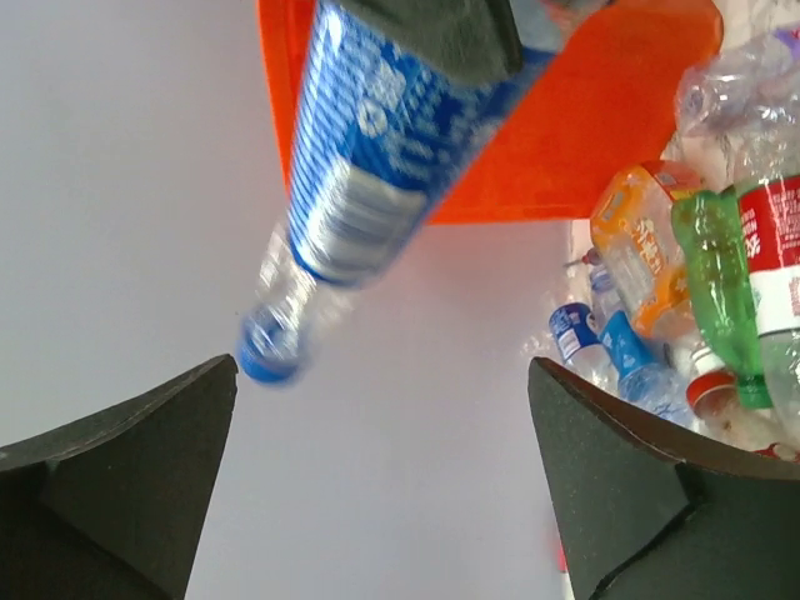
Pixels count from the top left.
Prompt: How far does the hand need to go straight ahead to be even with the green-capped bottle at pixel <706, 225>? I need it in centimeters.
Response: about 18.4 cm

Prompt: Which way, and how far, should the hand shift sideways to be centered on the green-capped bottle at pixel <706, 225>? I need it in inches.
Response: right 8.8 in

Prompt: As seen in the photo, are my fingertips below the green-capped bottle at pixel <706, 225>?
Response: yes

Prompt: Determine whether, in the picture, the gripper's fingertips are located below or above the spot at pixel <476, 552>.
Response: above

